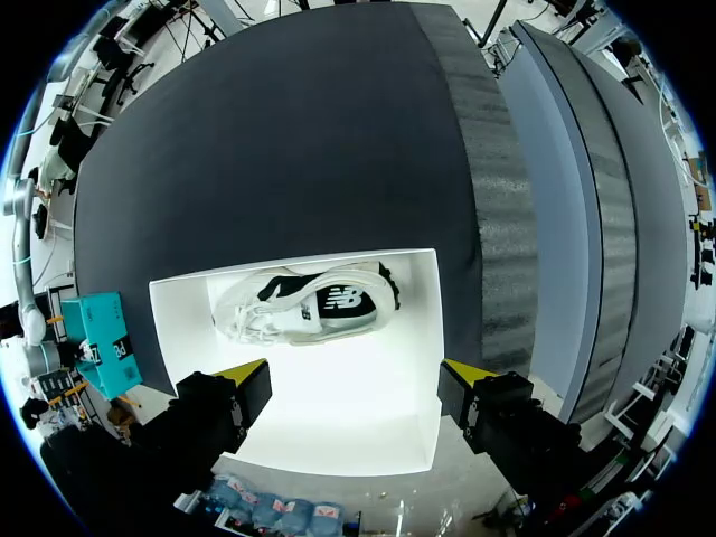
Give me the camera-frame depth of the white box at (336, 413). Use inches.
15.0 inches.
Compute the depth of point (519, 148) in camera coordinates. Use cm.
31.1 centimetres.
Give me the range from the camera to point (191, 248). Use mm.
382 millimetres.
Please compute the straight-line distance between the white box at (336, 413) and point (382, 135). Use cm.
48.8 centimetres.
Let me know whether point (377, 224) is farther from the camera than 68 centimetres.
No.
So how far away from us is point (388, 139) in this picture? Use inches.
13.1 inches.
